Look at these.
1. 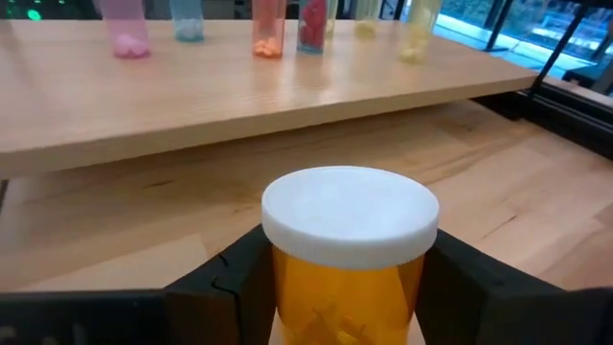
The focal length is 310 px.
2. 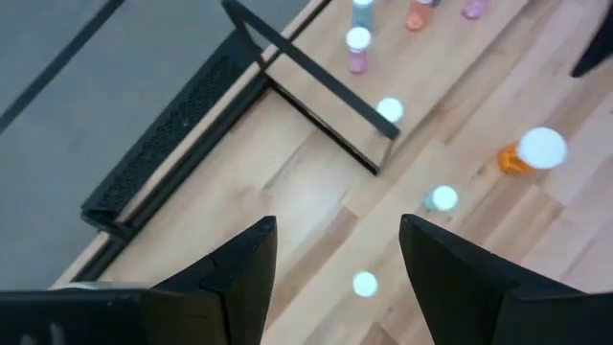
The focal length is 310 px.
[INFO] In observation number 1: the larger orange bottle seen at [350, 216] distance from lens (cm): 7.4
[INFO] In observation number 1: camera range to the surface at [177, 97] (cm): 16.4
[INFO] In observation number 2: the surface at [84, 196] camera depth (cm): 139.3
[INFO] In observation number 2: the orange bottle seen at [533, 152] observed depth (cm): 33.2
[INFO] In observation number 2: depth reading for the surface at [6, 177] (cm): 145.6
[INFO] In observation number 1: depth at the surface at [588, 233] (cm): 18.2
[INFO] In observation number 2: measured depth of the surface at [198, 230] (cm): 43.4
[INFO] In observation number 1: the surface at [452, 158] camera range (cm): 23.2
